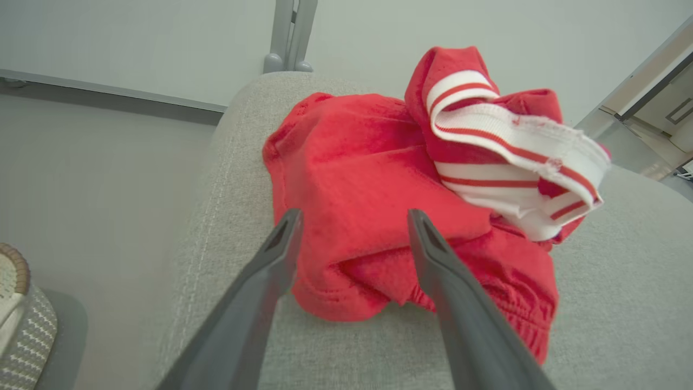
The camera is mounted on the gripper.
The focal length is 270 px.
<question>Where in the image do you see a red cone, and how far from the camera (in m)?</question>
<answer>red cone not visible</answer>
